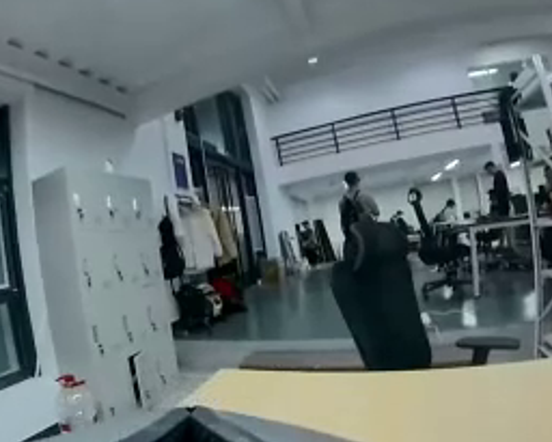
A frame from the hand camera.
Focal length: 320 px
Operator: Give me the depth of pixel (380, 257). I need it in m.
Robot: 1.13 metres
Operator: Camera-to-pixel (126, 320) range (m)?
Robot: 2.01 metres
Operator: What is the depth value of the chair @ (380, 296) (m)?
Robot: 1.13 metres
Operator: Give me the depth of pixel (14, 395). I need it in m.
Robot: 1.58 metres
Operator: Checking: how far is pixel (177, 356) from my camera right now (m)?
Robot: 2.82 metres
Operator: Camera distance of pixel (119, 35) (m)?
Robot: 2.07 metres
